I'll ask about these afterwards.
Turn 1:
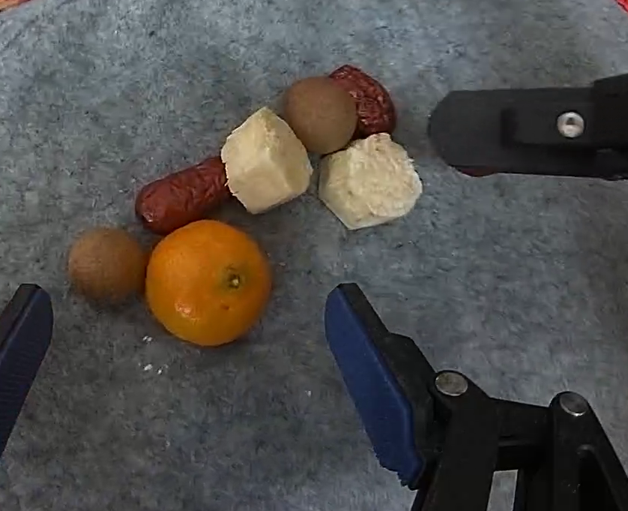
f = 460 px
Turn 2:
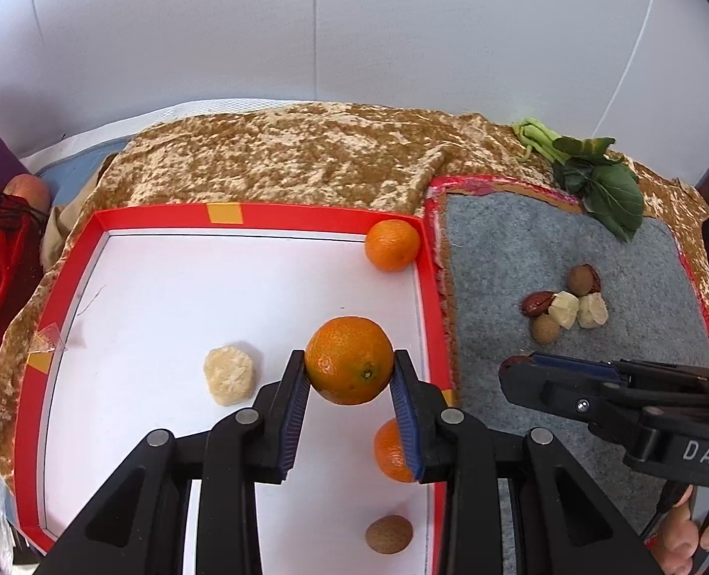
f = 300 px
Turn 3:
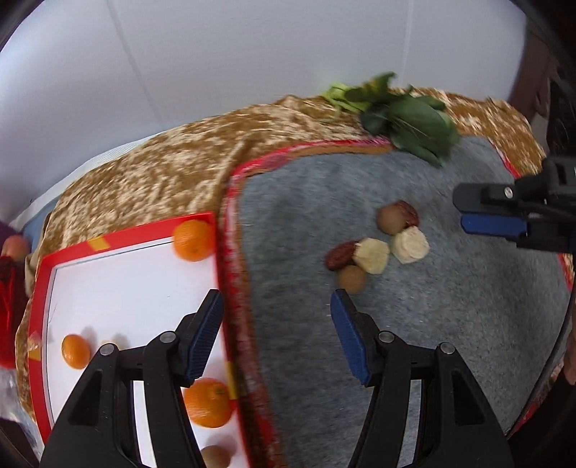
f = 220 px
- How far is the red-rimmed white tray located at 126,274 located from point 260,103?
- 28.6 cm
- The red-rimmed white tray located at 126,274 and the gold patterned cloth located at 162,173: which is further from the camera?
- The gold patterned cloth
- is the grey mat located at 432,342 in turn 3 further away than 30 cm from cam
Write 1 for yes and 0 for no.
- 0
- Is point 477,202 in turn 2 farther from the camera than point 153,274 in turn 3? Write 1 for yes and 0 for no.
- 1
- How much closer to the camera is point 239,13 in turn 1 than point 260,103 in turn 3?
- 13.8 cm
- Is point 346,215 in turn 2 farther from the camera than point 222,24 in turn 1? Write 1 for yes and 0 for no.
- 1
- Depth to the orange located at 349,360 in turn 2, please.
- 10.0 cm
